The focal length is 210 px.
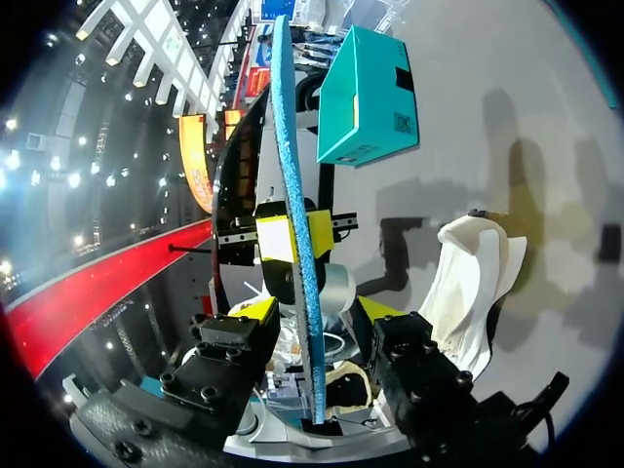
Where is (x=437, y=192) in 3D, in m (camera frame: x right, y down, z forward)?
(0.217, -0.057, 0.325)

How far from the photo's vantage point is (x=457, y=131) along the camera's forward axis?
0.845 ft

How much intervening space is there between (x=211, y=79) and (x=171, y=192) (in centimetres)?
442.5

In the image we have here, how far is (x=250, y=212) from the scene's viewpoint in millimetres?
2670

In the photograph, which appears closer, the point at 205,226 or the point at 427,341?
the point at 427,341

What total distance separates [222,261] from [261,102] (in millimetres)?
2205

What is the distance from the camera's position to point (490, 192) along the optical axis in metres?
0.208

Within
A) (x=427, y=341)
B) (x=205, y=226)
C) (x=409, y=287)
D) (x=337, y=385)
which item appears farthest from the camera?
(x=205, y=226)

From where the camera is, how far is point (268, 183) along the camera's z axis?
252.7 centimetres

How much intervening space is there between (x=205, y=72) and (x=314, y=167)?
7004mm

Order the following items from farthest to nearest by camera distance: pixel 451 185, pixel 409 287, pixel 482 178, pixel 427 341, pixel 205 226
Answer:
pixel 205 226 → pixel 409 287 → pixel 451 185 → pixel 482 178 → pixel 427 341

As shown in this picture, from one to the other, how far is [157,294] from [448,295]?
7.766 meters

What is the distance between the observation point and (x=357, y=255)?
693mm

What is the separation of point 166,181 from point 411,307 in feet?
24.551

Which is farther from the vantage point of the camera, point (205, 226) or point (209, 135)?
point (205, 226)

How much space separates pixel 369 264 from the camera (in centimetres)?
60.3

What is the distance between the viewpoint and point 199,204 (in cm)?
665.8

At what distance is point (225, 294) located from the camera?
103.98 inches

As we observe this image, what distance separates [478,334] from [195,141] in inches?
299.65

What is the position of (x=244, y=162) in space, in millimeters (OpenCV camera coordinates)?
(-925, -795, 2458)

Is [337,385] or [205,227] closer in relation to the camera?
[337,385]

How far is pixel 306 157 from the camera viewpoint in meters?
2.614

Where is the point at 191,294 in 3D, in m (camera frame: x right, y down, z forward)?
(-4.615, 2.606, 6.334)
